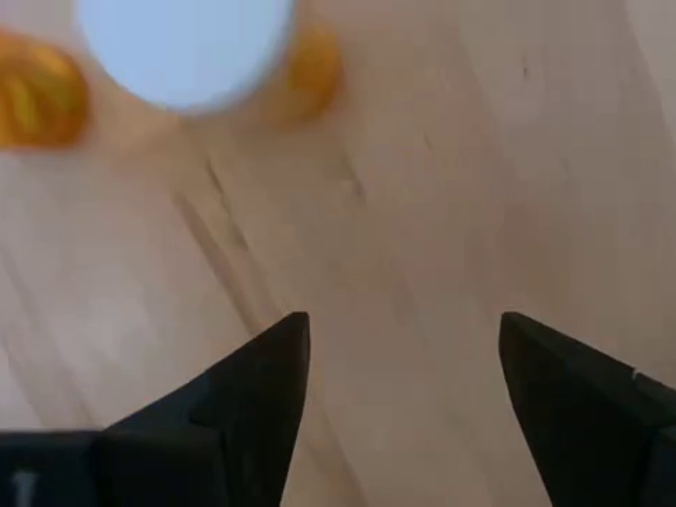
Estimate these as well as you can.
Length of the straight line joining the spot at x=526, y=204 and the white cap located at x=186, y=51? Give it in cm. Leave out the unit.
10.7
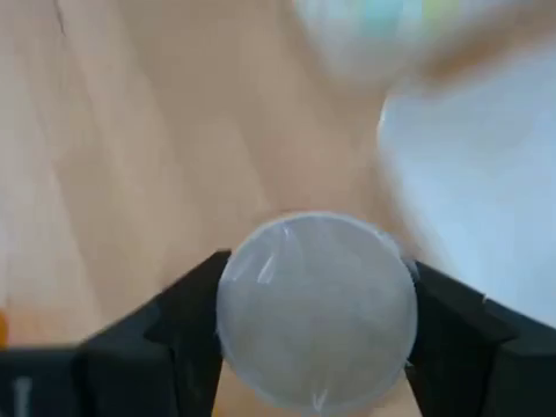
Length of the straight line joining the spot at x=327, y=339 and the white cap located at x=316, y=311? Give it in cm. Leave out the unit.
0.7
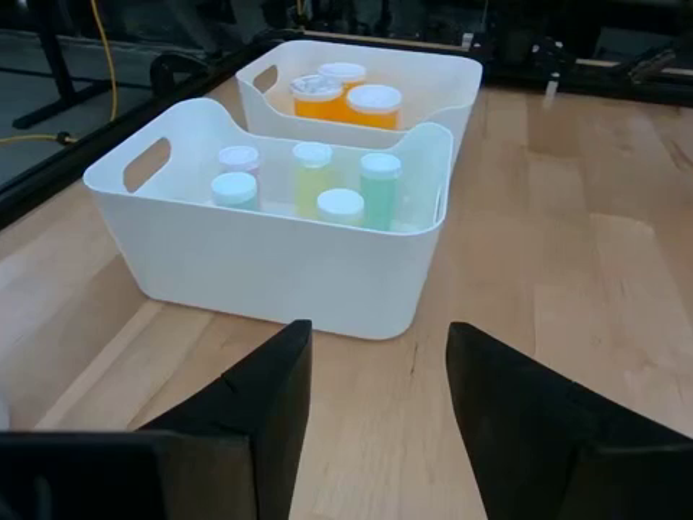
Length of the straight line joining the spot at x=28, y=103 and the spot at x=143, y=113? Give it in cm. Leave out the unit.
257.0
